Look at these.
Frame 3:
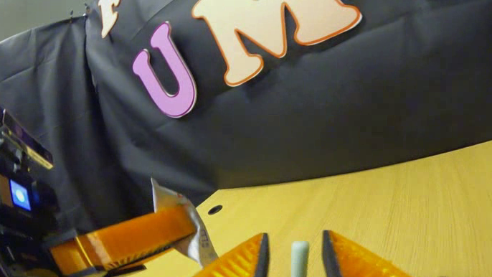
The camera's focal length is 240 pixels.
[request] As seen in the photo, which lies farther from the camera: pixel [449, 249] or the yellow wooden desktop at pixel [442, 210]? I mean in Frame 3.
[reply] The farther one is the yellow wooden desktop at pixel [442, 210].
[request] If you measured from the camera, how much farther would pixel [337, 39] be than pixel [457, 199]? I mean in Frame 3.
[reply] Estimated 180 mm.
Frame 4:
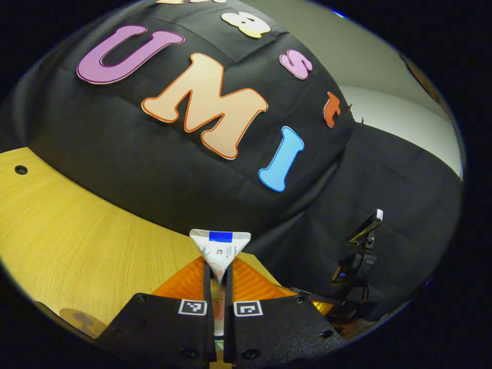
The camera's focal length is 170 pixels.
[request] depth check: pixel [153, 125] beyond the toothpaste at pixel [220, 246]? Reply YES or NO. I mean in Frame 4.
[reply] YES
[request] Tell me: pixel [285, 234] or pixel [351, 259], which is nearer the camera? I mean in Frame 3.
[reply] I'd say pixel [351, 259].
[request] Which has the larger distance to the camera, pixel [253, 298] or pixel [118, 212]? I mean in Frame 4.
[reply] Pixel [118, 212] is farther.
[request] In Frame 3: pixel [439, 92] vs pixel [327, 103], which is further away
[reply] That would be pixel [327, 103].
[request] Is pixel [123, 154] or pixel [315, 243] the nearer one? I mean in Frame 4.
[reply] Should be pixel [123, 154].
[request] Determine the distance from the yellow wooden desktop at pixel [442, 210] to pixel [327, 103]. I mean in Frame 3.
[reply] Estimated: 341 mm.
